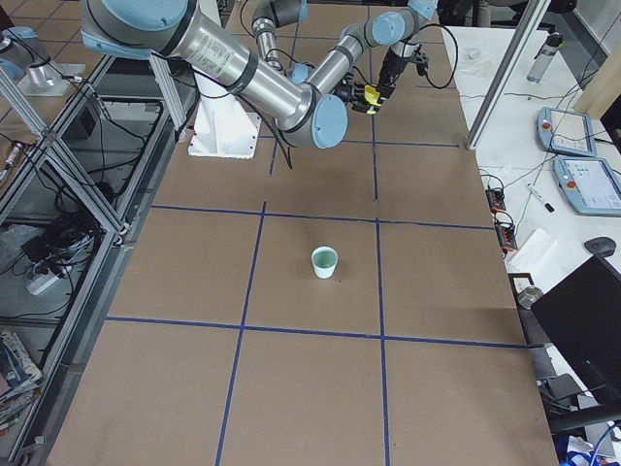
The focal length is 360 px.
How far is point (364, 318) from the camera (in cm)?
103.7
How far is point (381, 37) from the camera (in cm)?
96.6
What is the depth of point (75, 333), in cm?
181.6
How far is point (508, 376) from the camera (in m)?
0.947
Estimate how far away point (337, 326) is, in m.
1.023
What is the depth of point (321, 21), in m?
2.047
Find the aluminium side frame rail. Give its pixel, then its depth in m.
(63, 381), 1.729 m
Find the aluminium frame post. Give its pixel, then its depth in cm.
(532, 16), 101.7 cm
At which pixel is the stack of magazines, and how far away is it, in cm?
(20, 380), 151.3 cm
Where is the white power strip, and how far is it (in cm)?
(34, 286), 186.6 cm
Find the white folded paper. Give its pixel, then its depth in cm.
(536, 251), 126.6 cm
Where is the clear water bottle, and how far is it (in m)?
(546, 53), 1.812 m
